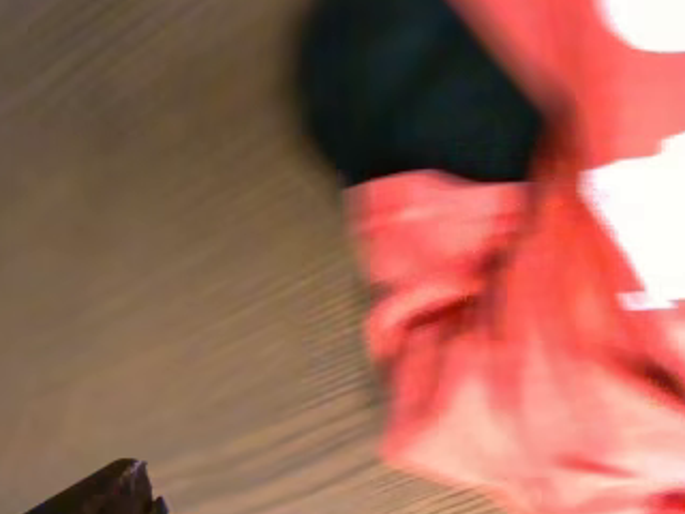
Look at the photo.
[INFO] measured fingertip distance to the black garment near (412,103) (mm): 144
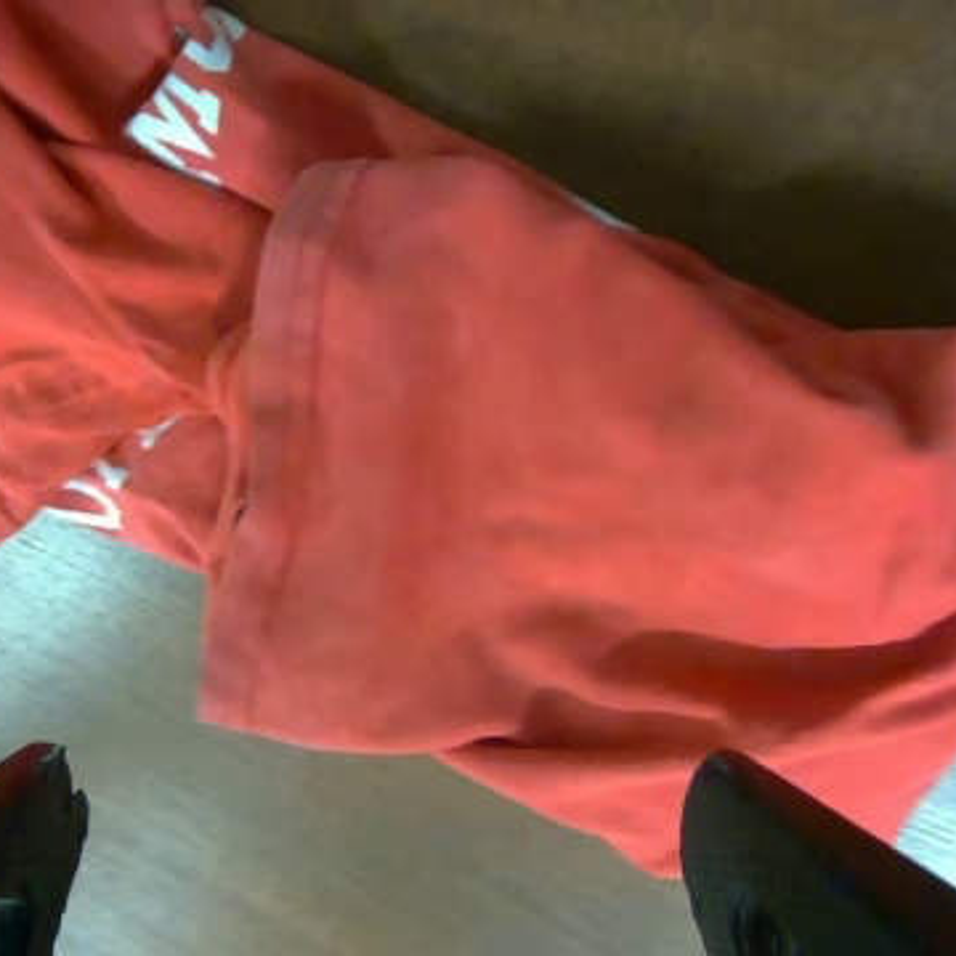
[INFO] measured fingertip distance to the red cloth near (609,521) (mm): 109
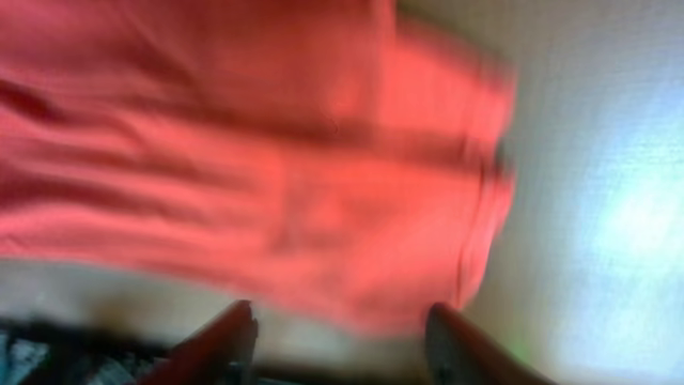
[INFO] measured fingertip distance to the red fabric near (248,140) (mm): 117
